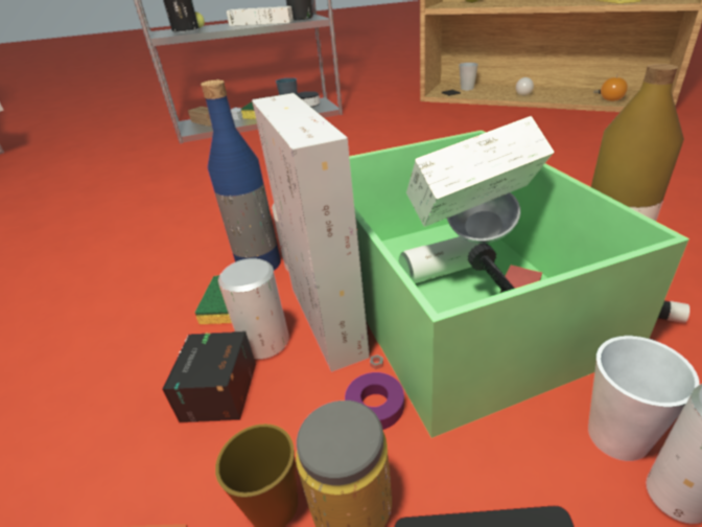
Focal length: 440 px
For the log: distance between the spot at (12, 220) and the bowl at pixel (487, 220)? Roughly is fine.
As the crow flies, the spot at (12, 220) to the bowl at pixel (487, 220) is 101 cm.
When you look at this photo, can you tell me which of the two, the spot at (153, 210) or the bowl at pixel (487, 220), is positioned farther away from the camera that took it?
Of the pair the spot at (153, 210) and the bowl at pixel (487, 220), the one farther out is the spot at (153, 210).
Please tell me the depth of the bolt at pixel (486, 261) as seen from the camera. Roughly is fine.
The camera is separated from the bolt at pixel (486, 261) by 60 cm.
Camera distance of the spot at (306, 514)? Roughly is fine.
From the lens, the spot at (306, 514) is about 43 cm away.
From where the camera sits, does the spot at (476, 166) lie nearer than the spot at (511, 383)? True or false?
False
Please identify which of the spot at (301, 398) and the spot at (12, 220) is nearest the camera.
Between the spot at (301, 398) and the spot at (12, 220), the one closer to the camera is the spot at (301, 398).
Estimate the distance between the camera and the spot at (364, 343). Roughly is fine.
The range from the camera to the spot at (364, 343) is 56 cm.
